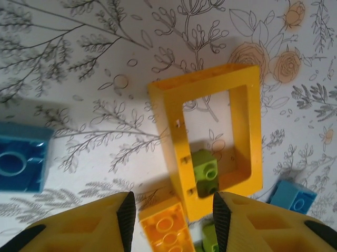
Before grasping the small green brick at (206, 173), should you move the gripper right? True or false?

True

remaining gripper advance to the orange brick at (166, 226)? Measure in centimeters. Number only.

3.6

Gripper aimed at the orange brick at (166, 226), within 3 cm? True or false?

False

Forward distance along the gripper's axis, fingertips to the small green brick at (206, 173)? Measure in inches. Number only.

1.9

